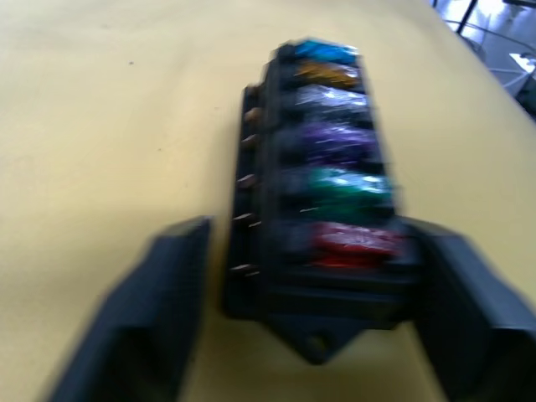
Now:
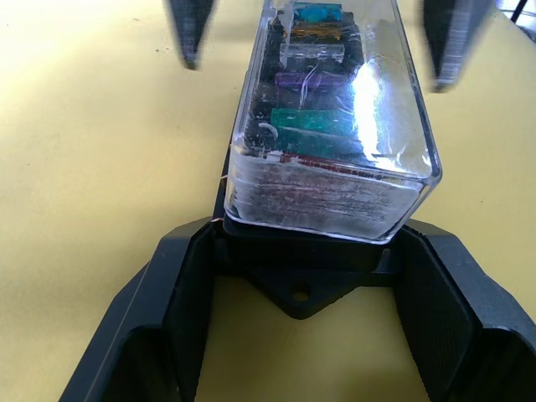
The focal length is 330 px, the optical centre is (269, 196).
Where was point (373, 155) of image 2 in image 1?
moved
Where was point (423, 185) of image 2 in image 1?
moved
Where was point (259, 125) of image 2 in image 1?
moved
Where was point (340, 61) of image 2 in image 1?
moved
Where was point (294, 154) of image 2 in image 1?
moved
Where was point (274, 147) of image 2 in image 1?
moved
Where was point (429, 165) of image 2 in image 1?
moved
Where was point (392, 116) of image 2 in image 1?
moved
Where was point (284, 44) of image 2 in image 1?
moved
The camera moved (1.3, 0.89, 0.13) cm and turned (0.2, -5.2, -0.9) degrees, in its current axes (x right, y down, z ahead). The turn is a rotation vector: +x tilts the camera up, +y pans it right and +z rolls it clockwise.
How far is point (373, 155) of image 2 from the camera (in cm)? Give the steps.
Same point in image 1: it moved, so can't triangulate
Estimated depth: about 6.9 cm
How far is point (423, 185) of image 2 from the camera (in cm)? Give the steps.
Same point in image 1: it moved, so can't triangulate
Estimated depth: about 6.9 cm
